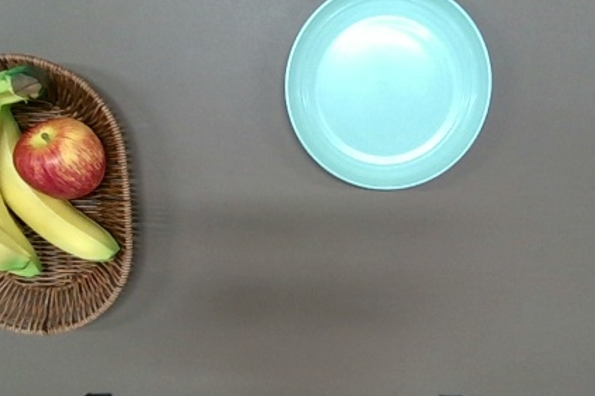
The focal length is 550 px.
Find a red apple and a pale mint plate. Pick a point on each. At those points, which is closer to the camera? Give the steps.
Red apple: at (58, 155), depth ≈ 48.6 cm
Pale mint plate: at (387, 73), depth ≈ 53.6 cm
Compare the depths: 48.6 < 53.6
Answer: red apple
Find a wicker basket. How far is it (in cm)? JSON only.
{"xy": [74, 292], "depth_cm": 56.8}
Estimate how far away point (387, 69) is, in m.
0.536
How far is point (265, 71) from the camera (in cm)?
54.0
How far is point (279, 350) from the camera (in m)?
0.599
